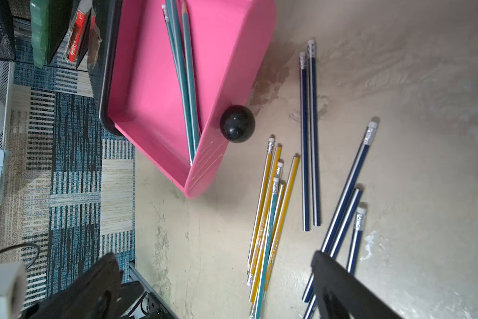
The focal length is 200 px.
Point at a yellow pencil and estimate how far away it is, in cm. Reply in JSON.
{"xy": [295, 160], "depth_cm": 23.9}
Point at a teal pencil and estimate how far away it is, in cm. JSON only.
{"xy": [189, 63], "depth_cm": 21.6}
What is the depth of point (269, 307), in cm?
26.7
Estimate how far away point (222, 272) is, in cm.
34.4
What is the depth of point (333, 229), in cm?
20.4
